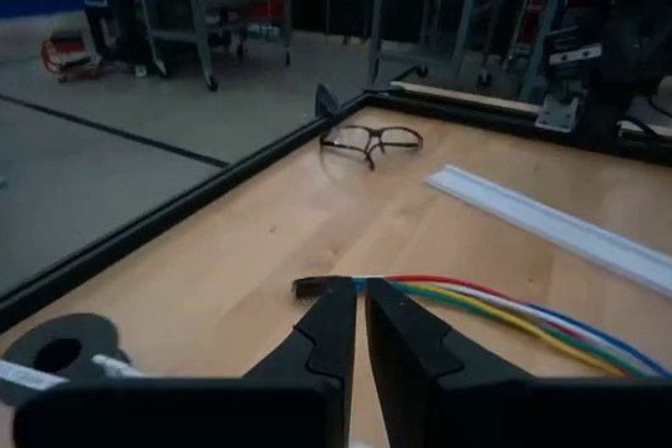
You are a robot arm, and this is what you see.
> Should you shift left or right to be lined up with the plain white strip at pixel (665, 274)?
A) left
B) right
B)
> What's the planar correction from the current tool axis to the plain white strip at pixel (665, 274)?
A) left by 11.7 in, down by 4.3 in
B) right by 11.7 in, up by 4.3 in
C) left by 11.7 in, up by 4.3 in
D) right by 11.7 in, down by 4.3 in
D)
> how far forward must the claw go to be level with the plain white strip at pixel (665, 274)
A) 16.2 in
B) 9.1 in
B)
